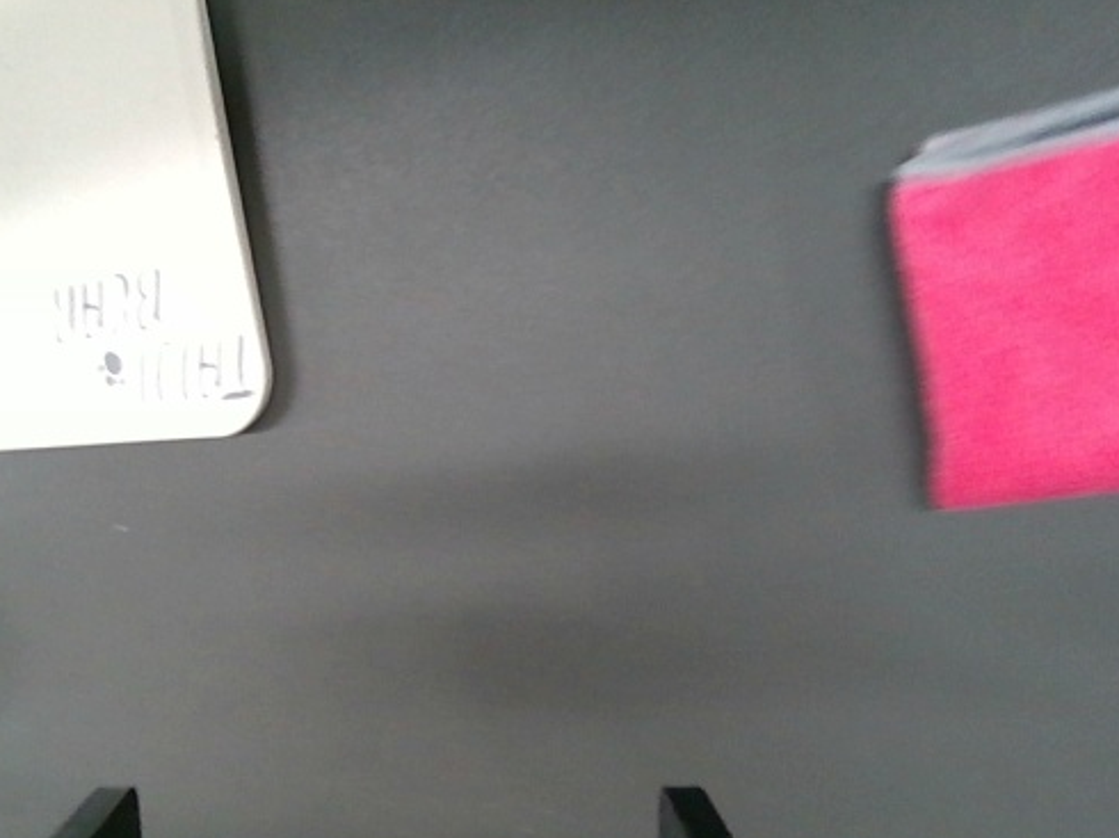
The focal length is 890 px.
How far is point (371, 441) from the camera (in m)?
0.412
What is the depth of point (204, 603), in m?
0.488
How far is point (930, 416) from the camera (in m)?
0.309
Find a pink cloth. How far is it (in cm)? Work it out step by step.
Position in the image: (1031, 252)
Endpoints: (1024, 148), (1064, 493)
Span in pixels = √((1064 - 1024)² + (493 - 148)²) = 347 px
True span ≈ 10.9 cm
Distance from the camera = focal length · true span / span in pixels = 890 · 10.9 / 347 = 28.0 cm
